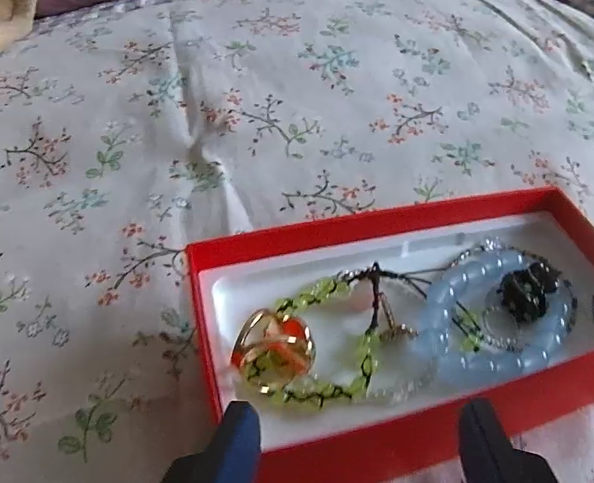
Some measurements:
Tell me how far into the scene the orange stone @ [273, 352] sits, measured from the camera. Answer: Maybe 169 mm.
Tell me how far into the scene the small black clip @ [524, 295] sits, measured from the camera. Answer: Maybe 185 mm.
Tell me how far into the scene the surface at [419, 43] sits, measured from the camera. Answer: Maybe 387 mm.
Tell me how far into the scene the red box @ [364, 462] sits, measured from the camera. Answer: Maybe 151 mm.
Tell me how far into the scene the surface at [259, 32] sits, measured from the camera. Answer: Maybe 380 mm.
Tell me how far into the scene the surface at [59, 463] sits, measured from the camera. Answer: Maybe 171 mm.
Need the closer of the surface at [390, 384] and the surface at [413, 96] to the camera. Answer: The surface at [390, 384], by the look of it.
